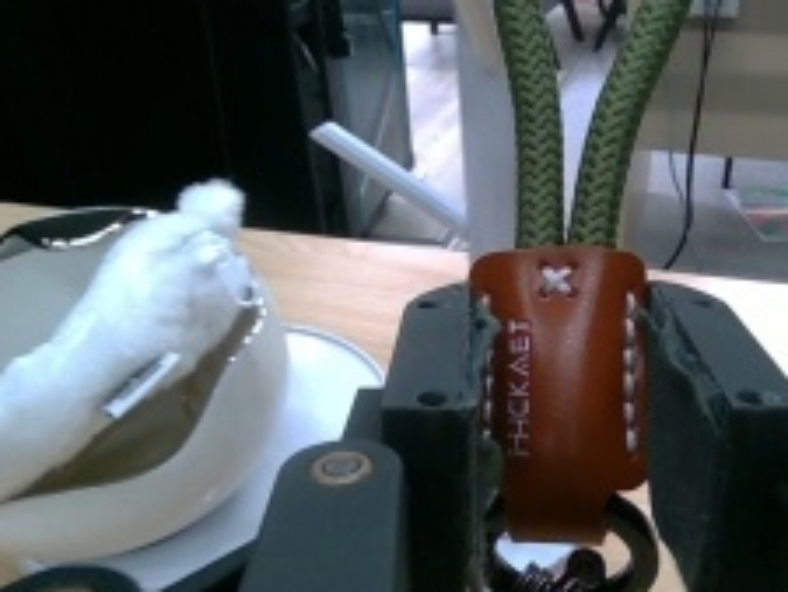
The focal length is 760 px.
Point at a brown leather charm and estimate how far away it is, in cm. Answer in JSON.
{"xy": [558, 296], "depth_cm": 9.1}
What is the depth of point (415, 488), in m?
0.075
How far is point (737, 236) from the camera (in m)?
1.833
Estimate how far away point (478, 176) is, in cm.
21.3
